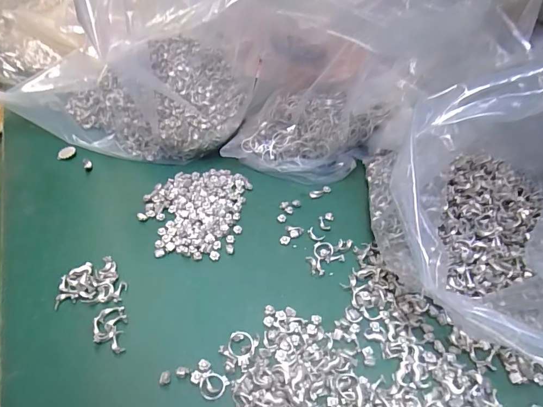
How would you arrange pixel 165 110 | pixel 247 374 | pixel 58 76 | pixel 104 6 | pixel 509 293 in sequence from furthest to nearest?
1. pixel 58 76
2. pixel 165 110
3. pixel 104 6
4. pixel 509 293
5. pixel 247 374

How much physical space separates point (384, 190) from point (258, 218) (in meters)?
0.139

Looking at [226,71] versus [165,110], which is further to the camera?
[226,71]

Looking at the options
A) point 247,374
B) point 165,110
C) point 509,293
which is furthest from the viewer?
point 165,110

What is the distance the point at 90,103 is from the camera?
548 millimetres

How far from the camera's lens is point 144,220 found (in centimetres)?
42.4

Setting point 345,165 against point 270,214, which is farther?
point 345,165

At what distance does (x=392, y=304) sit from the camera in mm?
371

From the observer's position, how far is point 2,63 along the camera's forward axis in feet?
1.825

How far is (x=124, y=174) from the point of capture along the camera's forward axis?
1.555 ft

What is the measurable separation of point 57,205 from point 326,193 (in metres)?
0.309

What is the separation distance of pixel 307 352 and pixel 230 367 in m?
0.066

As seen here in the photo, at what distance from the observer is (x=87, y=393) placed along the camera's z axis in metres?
0.298

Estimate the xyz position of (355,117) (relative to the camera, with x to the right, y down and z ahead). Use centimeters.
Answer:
(10.2, -10.6, 48.7)

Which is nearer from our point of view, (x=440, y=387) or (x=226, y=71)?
(x=440, y=387)

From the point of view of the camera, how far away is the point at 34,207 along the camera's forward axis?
0.425 meters

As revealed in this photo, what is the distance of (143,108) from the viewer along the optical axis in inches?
20.11

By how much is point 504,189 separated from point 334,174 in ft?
0.583

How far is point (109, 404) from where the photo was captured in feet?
0.966

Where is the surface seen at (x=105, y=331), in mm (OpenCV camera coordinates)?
(-141, 109, 330)

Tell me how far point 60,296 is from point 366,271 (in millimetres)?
287

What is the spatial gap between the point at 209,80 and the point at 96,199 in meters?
0.219

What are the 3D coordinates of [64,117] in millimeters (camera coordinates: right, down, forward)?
(-287, -119, 536)
